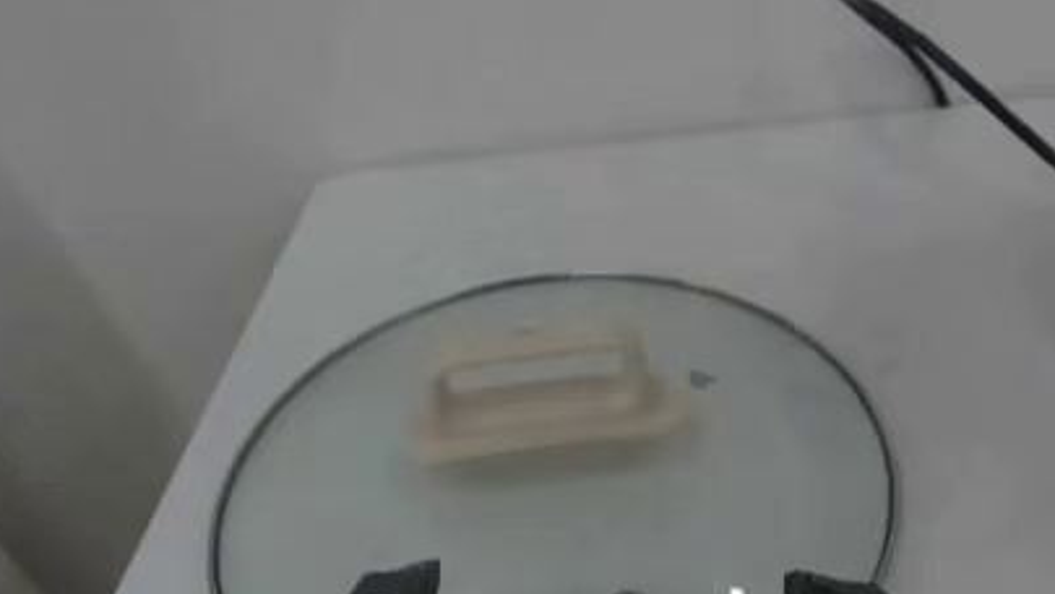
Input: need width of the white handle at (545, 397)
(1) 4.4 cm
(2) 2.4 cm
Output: (1)
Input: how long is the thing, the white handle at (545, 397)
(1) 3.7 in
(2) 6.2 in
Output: (1)
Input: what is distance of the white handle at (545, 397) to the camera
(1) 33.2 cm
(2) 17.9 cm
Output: (1)
